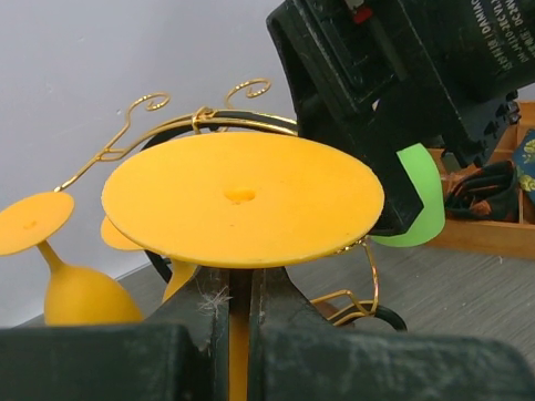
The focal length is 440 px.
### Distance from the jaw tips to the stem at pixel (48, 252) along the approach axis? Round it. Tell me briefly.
The gripper's remaining advance to be level with the stem at pixel (48, 252) is 4 inches.

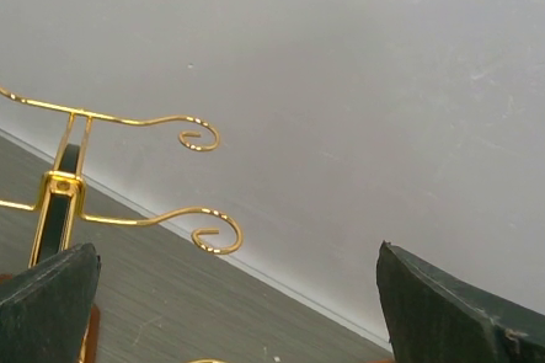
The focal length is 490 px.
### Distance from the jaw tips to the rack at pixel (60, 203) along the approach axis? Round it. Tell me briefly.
The gripper's remaining advance to be level with the rack at pixel (60, 203) is 4 inches.

